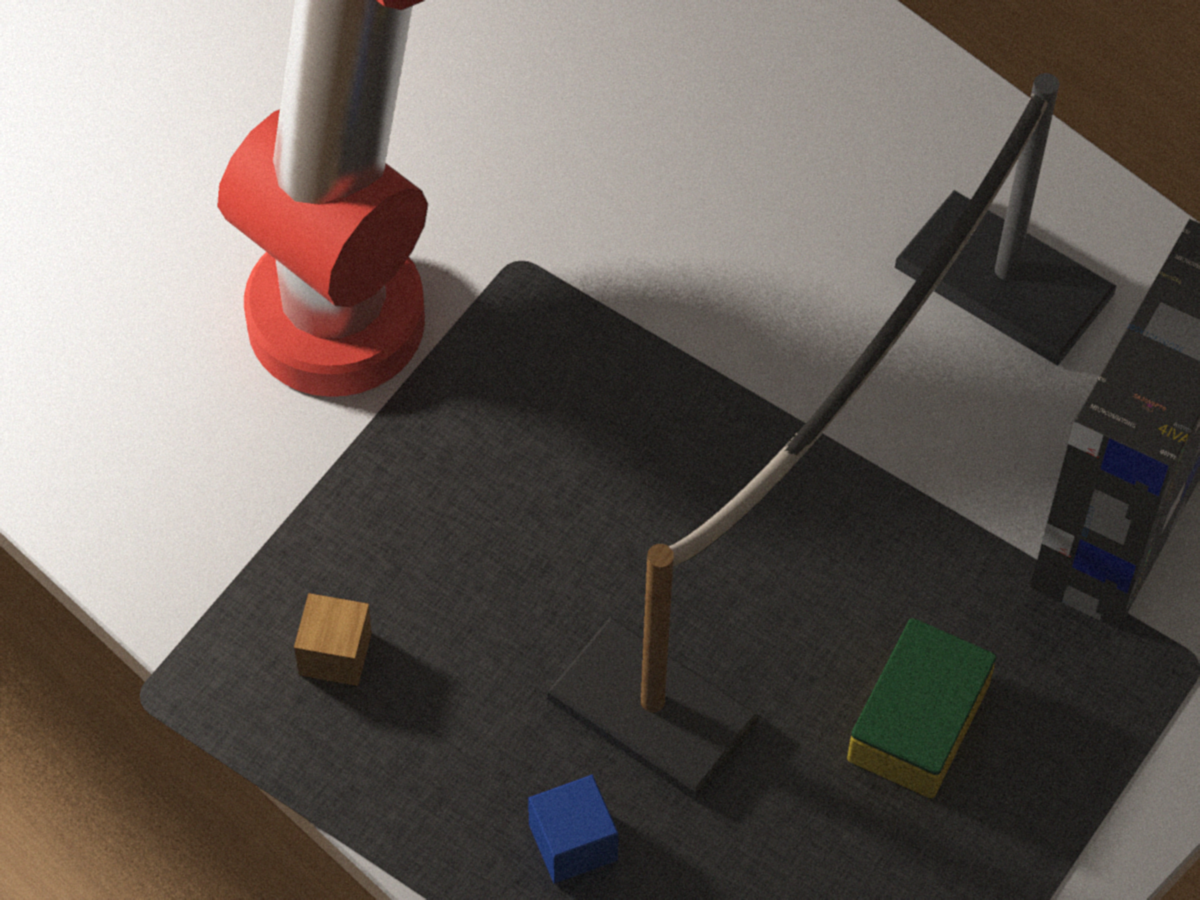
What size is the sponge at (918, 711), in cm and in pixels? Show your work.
Actual span: about 9.5 cm
Edges: (886, 778), (955, 636)
Span in pixels = sqrt((955 - 886)^2 + (778 - 636)^2) = 158 px
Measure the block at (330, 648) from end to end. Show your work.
Actual span: about 5.0 cm
Edges: (325, 679), (340, 599)
Span in pixels = sqrt((340 - 325)^2 + (679 - 599)^2) = 81 px
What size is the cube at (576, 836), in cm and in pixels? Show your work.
Actual span: about 5.3 cm
Edges: (558, 787), (589, 870)
Span in pixels = sqrt((589 - 558)^2 + (870 - 787)^2) = 89 px
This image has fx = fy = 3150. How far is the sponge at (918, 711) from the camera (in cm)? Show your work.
Distance = focal length * actual span / span in pixels = 3150 * 9.5 / 158 = 189.4 cm
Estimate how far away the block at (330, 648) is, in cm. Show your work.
Distance = focal length * actual span / span in pixels = 3150 * 5.0 / 81 = 194.4 cm
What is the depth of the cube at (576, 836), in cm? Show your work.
Distance = focal length * actual span / span in pixels = 3150 * 5.3 / 89 = 187.6 cm
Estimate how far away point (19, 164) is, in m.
2.11
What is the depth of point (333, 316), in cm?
198.0
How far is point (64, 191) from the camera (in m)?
2.10
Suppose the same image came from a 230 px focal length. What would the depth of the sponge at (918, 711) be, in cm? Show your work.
Distance = focal length * actual span / span in pixels = 230 * 9.5 / 158 = 13.8 cm
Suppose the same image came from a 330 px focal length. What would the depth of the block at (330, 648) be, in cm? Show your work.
Distance = focal length * actual span / span in pixels = 330 * 5.0 / 81 = 20.4 cm
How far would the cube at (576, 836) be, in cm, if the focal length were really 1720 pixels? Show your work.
Distance = focal length * actual span / span in pixels = 1720 * 5.3 / 89 = 102.4 cm
